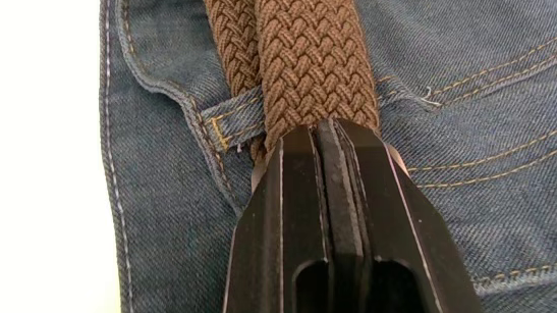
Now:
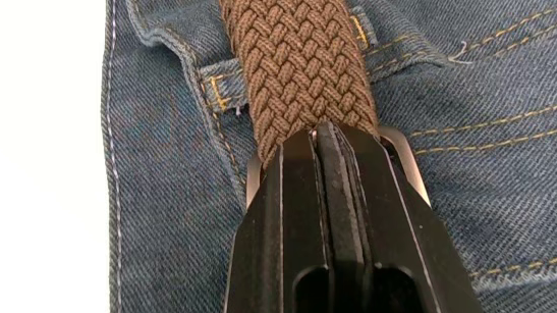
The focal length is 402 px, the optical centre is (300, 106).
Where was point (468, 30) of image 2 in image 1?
[431, 79]
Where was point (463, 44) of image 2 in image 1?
[428, 89]
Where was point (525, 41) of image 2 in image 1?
[476, 92]
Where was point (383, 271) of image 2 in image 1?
on the gripper
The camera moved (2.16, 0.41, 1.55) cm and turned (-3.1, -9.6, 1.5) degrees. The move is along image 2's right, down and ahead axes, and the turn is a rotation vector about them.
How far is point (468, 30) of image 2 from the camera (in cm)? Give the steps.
Match in image 1: (431, 79)
Lens distortion: small
Corrected for the turn = (431, 79) rotated by (3.1, 9.6, -1.5) degrees = (510, 50)
Shift in x = 510 - 468 = 42 px
Pixels from centre = 510 - 300 = 210 px
Depth = (focal length * move right - pixels from centre * move ahead) / shift = (402 * 2.16 - 210 * 1.55) / 42 = (868.32 - 325.5) / 42 = 542.82 / 42 = 12.9 cm
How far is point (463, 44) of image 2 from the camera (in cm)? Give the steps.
Match in image 1: (428, 89)
Lens distortion: small
Corrected for the turn = (428, 89) rotated by (3.1, 9.6, -1.5) degrees = (507, 61)
Shift in x = 507 - 463 = 44 px
Pixels from centre = 507 - 300 = 207 px
Depth = (focal length * move right - pixels from centre * move ahead) / shift = (402 * 2.16 - 207 * 1.55) / 44 = (868.32 - 320.85) / 44 = 547.47 / 44 = 12.4 cm
